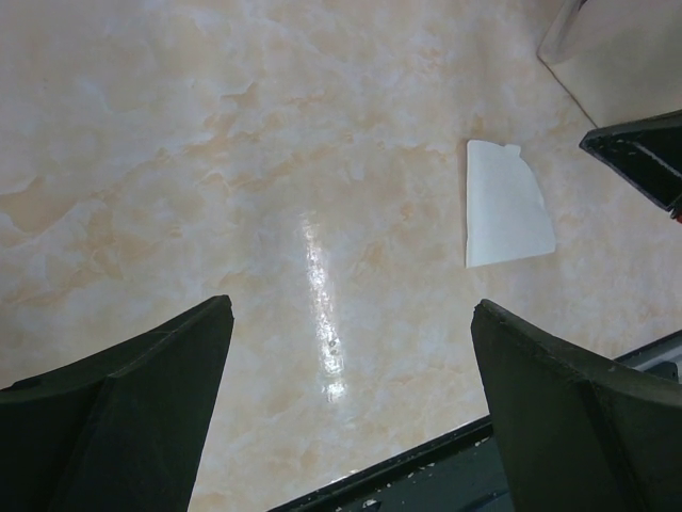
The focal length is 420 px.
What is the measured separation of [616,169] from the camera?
0.31m

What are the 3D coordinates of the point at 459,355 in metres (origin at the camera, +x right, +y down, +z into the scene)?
(0.105, 0.092, 0.386)

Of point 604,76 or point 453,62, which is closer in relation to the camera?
point 453,62

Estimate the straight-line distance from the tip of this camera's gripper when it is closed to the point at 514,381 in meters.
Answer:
0.06

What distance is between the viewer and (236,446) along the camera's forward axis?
0.983 feet

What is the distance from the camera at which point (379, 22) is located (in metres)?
0.34

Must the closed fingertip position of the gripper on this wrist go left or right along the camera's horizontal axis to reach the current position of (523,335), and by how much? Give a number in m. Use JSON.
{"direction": "right", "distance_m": 0.044}

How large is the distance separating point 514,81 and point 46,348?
44.0cm

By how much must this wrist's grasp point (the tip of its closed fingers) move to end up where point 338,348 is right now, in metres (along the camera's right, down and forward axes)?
(-0.007, 0.054, 0.183)

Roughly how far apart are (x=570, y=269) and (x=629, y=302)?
0.382ft

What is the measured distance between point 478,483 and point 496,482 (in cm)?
2.2

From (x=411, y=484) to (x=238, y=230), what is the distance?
0.876ft

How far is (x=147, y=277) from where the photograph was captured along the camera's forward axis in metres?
0.27

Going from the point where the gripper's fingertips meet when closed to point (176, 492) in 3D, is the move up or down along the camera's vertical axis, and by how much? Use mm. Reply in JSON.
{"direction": "down", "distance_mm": 41}

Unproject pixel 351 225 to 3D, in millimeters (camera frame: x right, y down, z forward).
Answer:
(4, -25, 333)

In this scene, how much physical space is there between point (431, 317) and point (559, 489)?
286 mm

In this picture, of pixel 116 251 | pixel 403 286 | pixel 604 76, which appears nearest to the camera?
pixel 116 251

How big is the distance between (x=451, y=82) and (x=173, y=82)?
23.3cm

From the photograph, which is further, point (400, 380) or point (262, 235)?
point (400, 380)

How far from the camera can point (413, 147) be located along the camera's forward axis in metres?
0.36

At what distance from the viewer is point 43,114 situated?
243mm

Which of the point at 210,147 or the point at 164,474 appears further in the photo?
the point at 210,147

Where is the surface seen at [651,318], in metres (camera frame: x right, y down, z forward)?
(0.384, 0.077, 0.517)

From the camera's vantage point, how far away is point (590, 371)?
0.08 meters

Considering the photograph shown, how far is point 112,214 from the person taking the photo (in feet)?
0.85

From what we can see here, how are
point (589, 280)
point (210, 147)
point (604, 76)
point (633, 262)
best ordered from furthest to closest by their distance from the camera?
1. point (633, 262)
2. point (589, 280)
3. point (604, 76)
4. point (210, 147)

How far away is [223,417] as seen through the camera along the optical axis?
0.29 m
